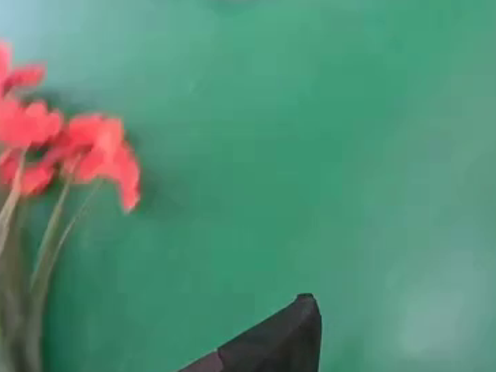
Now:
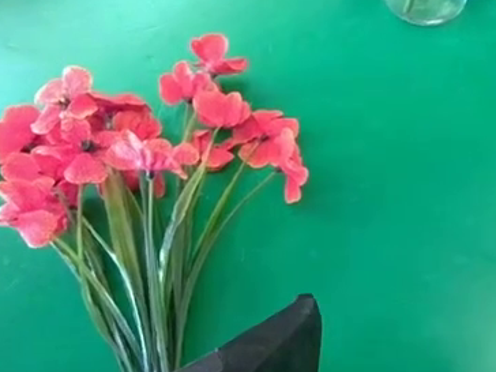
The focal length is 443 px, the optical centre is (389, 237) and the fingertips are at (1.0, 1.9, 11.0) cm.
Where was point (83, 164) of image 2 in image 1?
out of view
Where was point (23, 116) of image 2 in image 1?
out of view
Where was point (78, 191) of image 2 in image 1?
out of view
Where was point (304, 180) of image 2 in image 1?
[134, 183]
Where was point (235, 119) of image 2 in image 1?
[45, 133]
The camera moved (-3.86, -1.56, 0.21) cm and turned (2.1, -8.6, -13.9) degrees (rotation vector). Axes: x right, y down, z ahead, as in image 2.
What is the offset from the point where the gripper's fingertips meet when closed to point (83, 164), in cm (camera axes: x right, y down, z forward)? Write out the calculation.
Match in image 1: out of view, so can't triangulate
Estimated depth ≈ 21.1 cm
Right of the camera ≈ -14.8 cm
Down from the camera ≈ -3.5 cm
Offset = (right, down, depth) − fingertips = (-14.8, -3.5, 21.1) − (1.0, 1.9, 11.0) = (-15.8, -5.4, 10.1) cm
Between the fingers? no
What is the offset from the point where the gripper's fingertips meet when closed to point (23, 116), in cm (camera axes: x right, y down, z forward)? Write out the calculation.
Match in image 1: out of view, so can't triangulate
Estimated depth ≈ 24.0 cm
Right of the camera ≈ -20.1 cm
Down from the camera ≈ -6.6 cm
Offset = (right, down, depth) − fingertips = (-20.1, -6.6, 24.0) − (1.0, 1.9, 11.0) = (-21.1, -8.5, 13.0) cm
Between the fingers? no
